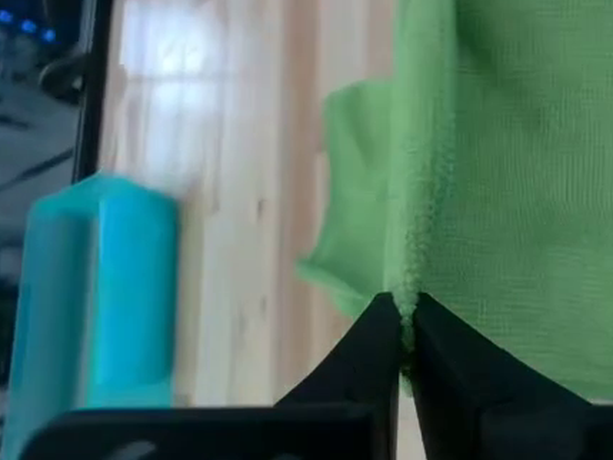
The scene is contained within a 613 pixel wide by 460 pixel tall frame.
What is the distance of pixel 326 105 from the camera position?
328mm

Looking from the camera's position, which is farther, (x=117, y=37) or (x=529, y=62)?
(x=117, y=37)

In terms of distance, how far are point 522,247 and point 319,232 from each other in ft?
0.55

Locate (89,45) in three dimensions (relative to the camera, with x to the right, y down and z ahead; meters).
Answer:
(-0.271, -0.233, 0.613)

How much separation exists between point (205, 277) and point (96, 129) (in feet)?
1.01

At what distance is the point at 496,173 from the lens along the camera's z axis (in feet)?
0.57

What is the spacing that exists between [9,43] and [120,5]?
10.492 feet

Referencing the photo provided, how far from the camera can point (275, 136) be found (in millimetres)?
369

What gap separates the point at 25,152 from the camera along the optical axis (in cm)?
337.6

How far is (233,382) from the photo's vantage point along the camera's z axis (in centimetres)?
36.0

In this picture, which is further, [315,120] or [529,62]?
[315,120]

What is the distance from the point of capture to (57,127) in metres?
3.17

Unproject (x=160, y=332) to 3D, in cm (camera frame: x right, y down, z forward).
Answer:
(-12.5, 8.9, 41.5)

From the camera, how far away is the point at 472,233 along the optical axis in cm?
17.4

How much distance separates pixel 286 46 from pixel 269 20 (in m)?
0.04

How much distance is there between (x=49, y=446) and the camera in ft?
0.12

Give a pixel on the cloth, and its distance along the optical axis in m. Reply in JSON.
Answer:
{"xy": [582, 187], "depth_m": 0.162}
